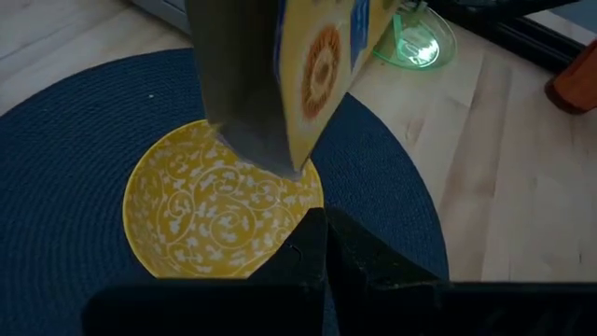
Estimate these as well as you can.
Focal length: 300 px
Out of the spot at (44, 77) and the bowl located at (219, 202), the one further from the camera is the spot at (44, 77).
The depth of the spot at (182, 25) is thirty-one centimetres.
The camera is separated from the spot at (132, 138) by twenty-six centimetres.
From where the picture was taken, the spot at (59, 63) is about twenty-eight centimetres away.
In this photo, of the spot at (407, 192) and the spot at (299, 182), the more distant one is the spot at (407, 192).
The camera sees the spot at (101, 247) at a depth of twenty-one centimetres.
